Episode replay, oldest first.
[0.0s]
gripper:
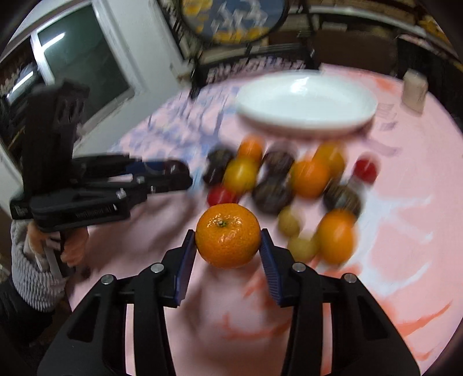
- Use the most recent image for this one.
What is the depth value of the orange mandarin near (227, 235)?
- Looks like 9.5 centimetres.
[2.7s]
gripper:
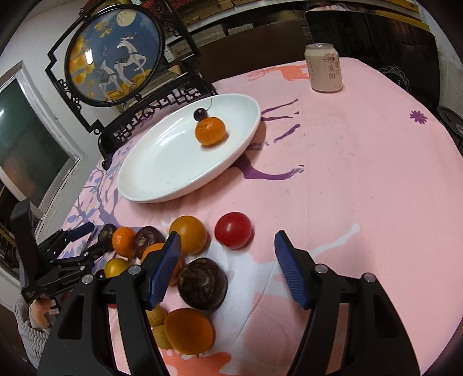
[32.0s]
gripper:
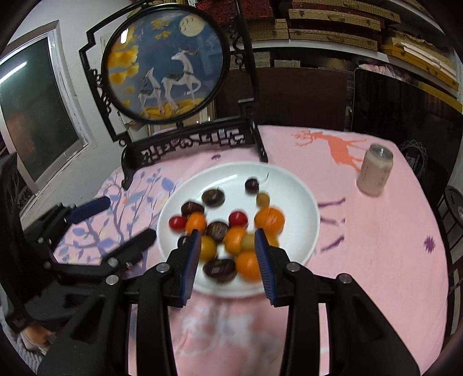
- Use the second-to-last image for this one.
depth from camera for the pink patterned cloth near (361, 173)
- The pink patterned cloth near (361, 173) sits about 13.9 centimetres away.
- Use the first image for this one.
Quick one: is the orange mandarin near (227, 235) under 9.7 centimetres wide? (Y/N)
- Y
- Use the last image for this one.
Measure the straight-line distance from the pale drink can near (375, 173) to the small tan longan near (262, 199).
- About 21.9 centimetres.
